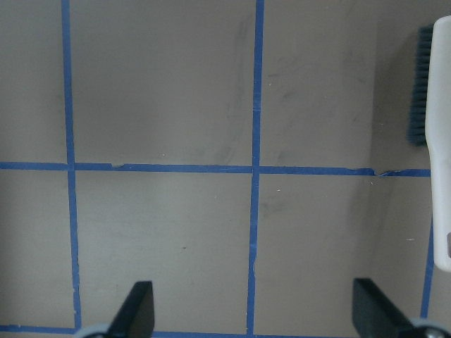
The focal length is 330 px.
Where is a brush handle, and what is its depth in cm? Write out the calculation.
Position in the image: (439, 82)
Edges: (437, 20), (437, 266)
Size in the image = 266 - 20 = 246 px
Physical size ≈ 26.8 cm
Distance from the camera = focal length · physical size / size in the image = 330 · 26.8 / 246 = 36.0 cm
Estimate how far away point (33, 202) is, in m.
0.444
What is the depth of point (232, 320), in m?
0.459
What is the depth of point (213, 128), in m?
0.423
